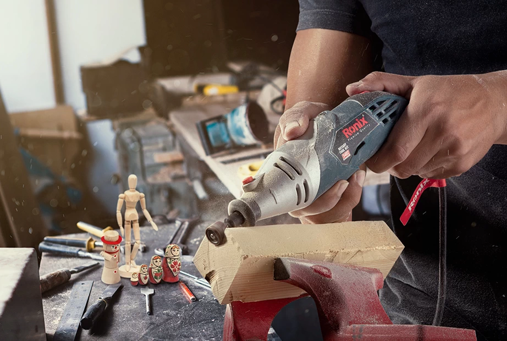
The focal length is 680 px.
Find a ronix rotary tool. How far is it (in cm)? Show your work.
Pixel: (313, 160)
Edge pixels: (208, 238), (399, 96)
Size in the image = √((399 − 208)² + (238 − 96)²) = 238 px
Actual size ≈ 27.2 cm
Distance from the camera = focal length × actual size / size in the image = 680 × 27.2 / 238 = 77.7 cm
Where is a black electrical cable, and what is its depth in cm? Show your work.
Pixel: (441, 257)
Edge pixels: (439, 324), (444, 187)
Size in the image = √((444 − 439)² + (324 − 187)²) = 137 px
Actual size ≈ 18.5 cm
Distance from the camera = focal length × actual size / size in the image = 680 × 18.5 / 137 = 91.8 cm
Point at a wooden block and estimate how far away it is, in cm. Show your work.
Pixel: (292, 241)
Edge pixels: (200, 270), (396, 237)
Size in the image = √((396 − 200)² + (270 − 237)²) = 199 px
Actual size ≈ 21.9 cm
Distance from the camera = focal length × actual size / size in the image = 680 × 21.9 / 199 = 74.8 cm
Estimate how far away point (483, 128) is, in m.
0.784
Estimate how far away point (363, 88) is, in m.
0.827
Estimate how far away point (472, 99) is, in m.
0.780
